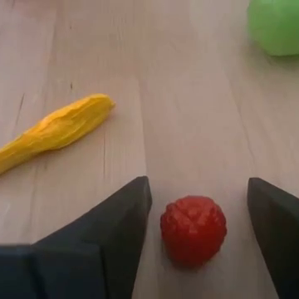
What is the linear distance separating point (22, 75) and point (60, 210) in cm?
7.9

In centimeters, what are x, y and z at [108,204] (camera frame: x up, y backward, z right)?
(-1.6, -7.9, -1.2)

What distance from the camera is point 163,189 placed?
0.111 meters

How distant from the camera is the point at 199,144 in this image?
0.393ft

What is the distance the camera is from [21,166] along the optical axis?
12.1 centimetres

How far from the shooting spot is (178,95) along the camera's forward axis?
0.135m

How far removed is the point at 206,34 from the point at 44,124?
0.104 meters

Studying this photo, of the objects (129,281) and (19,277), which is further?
(129,281)

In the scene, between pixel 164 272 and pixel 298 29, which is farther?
pixel 298 29

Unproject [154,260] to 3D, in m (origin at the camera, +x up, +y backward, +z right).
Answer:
(-0.040, -0.097, 0.002)

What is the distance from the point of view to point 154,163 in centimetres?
11.7

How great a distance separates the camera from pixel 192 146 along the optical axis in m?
0.120

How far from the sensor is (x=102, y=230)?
6.5 cm

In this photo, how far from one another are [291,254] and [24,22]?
18.5 centimetres

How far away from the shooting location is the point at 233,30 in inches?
6.15

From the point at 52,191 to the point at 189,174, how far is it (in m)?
0.056

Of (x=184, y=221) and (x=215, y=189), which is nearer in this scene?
(x=184, y=221)
